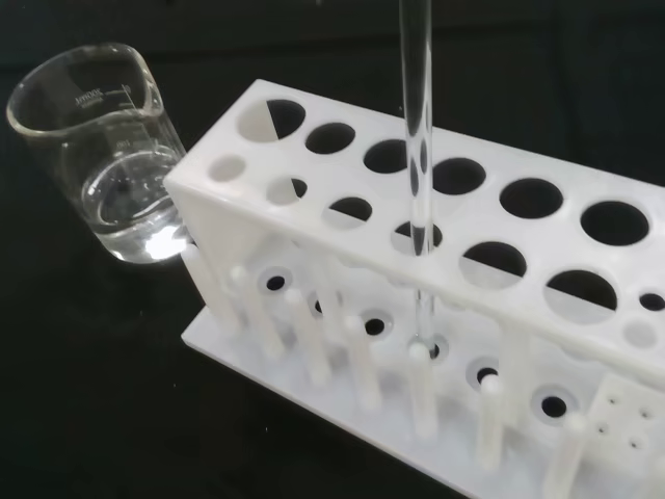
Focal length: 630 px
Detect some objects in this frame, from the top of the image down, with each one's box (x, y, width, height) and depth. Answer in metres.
clear glass rod: [400, 0, 36, 358], 0.141 m
clear glass beaker: [6, 44, 182, 219], 0.343 m
white plastic test tube rack: [165, 81, 500, 418], 0.217 m

